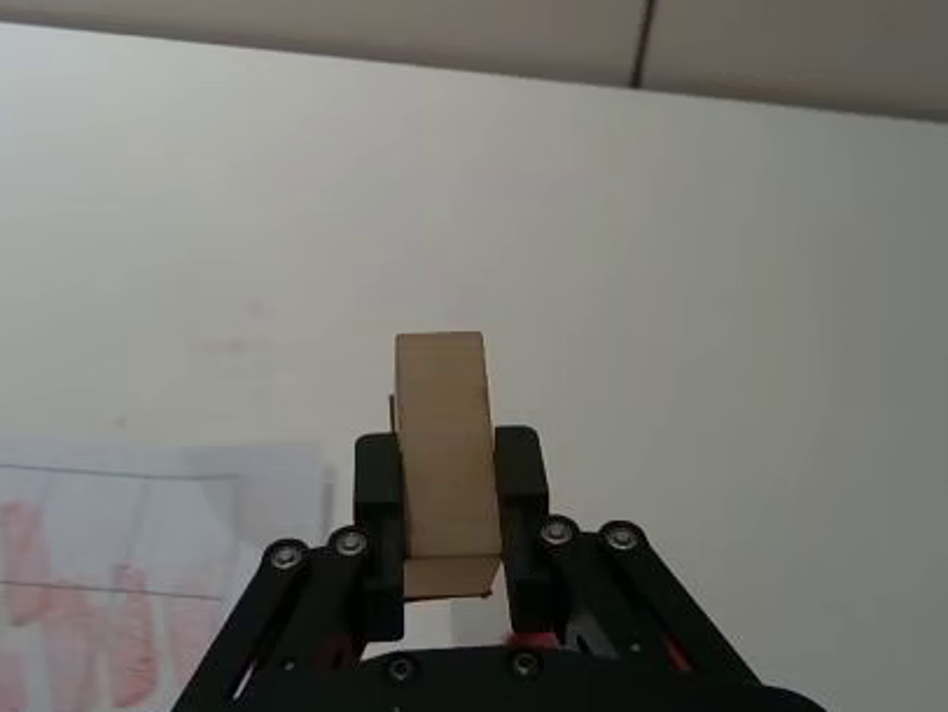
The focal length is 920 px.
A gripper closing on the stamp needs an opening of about 0.016m.
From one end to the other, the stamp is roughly 0.047m.
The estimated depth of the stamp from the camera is 0.163m.
